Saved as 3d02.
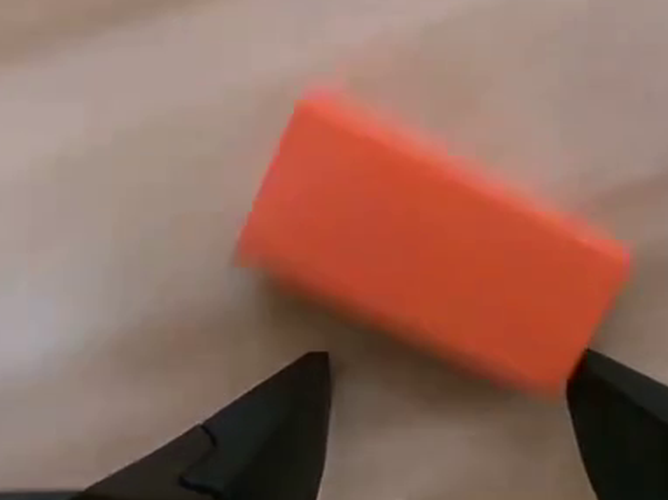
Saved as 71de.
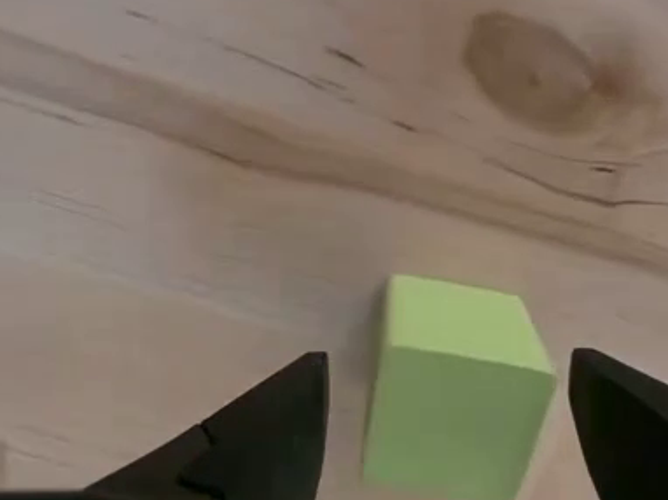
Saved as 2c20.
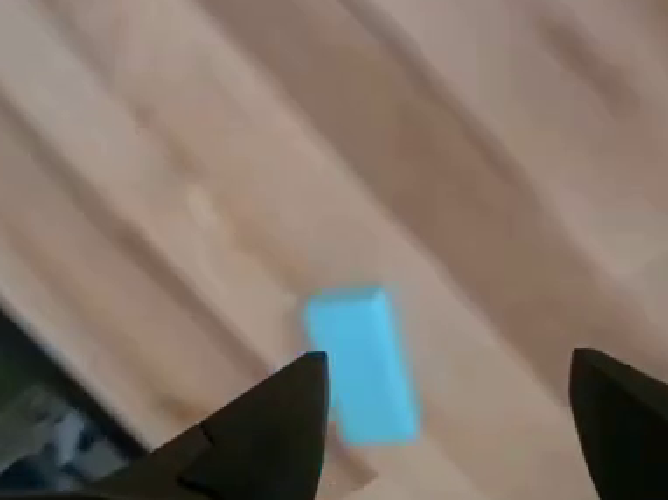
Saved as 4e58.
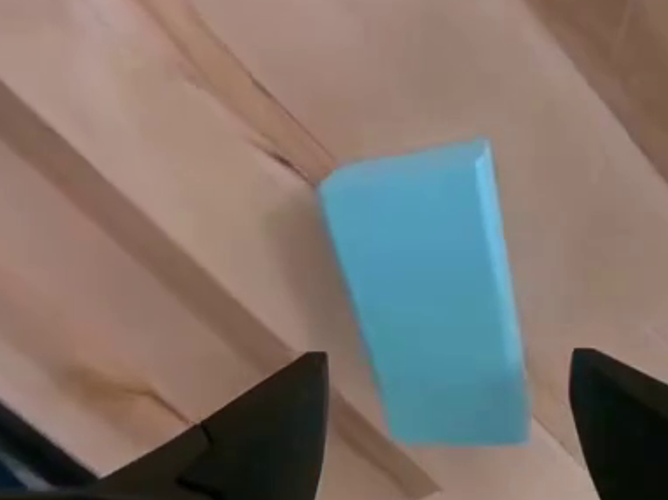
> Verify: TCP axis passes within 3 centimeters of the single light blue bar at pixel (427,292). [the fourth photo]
yes
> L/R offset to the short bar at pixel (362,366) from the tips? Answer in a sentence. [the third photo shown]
The left-right offset of the short bar at pixel (362,366) with respect to the end effector is 2.6 centimeters to the left.
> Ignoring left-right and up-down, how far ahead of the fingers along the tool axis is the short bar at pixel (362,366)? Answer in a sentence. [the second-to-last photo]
The forward distance from the fingertips along the approach axis to the short bar at pixel (362,366) is 9.8 centimeters.
